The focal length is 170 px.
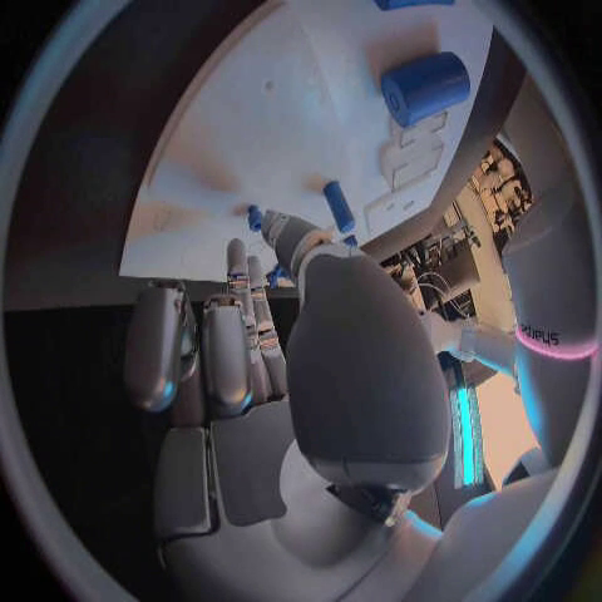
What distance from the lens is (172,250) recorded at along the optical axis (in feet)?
0.462

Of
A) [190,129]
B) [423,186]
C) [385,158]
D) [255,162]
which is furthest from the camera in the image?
[423,186]

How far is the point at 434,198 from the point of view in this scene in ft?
0.885

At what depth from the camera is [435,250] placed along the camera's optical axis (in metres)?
1.167

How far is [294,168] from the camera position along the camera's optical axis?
0.404ft

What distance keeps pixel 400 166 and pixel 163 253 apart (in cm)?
24.9

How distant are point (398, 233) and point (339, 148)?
0.383 meters

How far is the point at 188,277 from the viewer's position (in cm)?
19.7

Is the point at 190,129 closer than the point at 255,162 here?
Yes

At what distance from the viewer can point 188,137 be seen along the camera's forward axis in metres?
0.068

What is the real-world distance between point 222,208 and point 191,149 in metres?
0.056

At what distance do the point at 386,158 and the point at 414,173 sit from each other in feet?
0.140

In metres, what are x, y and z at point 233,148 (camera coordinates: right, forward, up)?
(-0.041, 0.089, 0.079)

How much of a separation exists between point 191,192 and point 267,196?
0.066 meters

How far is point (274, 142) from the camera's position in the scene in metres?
0.096

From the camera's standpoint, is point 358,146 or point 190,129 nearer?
point 190,129

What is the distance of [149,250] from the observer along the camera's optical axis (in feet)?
0.402

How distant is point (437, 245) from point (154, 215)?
5.598 feet

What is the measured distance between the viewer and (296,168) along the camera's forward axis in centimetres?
12.4

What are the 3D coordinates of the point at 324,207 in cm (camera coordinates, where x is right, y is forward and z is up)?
(3.2, 18.8, 8.8)

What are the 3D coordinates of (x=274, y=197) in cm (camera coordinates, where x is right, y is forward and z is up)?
(-2.1, 14.5, 7.6)

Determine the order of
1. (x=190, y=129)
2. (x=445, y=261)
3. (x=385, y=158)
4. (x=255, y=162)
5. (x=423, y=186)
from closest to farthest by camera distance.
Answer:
(x=190, y=129) < (x=255, y=162) < (x=385, y=158) < (x=423, y=186) < (x=445, y=261)

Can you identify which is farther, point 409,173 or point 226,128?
point 409,173
